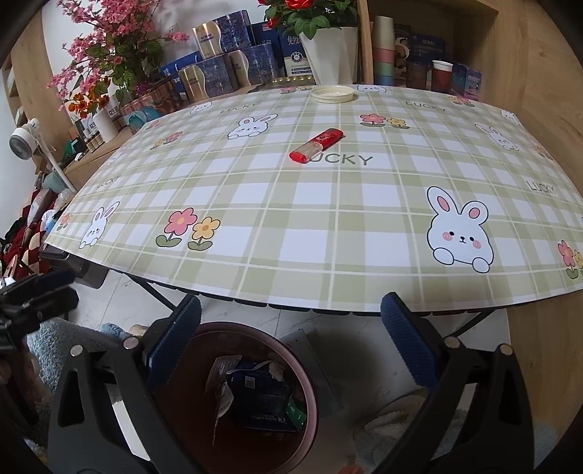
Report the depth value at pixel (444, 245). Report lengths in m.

0.15 meters.

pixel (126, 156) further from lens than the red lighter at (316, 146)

yes

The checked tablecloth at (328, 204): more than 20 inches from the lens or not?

no

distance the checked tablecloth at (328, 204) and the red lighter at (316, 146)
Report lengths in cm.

That's roughly 10 centimeters.

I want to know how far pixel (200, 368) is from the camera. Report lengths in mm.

Estimated at 343 millimeters.

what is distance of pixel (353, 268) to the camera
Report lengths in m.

The camera is 0.16 meters from pixel (353, 268).

